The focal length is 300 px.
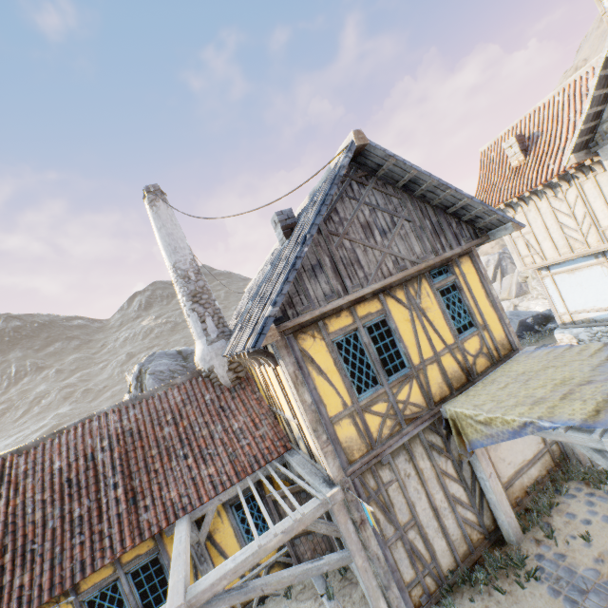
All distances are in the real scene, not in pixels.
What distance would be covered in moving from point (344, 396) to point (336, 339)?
3.64 ft

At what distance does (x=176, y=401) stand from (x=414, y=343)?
706cm

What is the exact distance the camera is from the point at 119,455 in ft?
25.7

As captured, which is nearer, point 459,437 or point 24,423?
point 459,437

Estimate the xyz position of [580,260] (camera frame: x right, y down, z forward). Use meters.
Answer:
(10.68, -1.67, 11.73)

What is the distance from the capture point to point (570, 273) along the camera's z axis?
12203 millimetres

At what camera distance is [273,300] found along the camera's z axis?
489 cm

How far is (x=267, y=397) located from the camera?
863 cm

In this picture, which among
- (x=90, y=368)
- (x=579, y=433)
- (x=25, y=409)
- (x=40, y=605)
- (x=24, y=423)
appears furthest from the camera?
(x=90, y=368)

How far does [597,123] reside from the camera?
28.3ft

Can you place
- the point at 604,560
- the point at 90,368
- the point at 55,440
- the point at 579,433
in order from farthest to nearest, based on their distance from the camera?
1. the point at 90,368
2. the point at 55,440
3. the point at 604,560
4. the point at 579,433

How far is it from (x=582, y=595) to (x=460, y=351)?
4.31m

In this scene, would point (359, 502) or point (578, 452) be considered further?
point (578, 452)

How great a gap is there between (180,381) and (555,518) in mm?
9922

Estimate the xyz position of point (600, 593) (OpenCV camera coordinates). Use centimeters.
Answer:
(479, 466, 490)

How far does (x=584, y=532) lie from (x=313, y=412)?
577cm

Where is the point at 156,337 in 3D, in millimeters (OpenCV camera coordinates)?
(-38784, 8854, 79812)

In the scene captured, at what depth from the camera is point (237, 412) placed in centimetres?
884

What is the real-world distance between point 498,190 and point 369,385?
1171 centimetres

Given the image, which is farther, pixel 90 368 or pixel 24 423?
pixel 90 368

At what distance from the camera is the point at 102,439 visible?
26.9 ft

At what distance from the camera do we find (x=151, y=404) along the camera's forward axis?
9055mm

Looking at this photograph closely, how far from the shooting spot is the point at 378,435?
5.99 metres
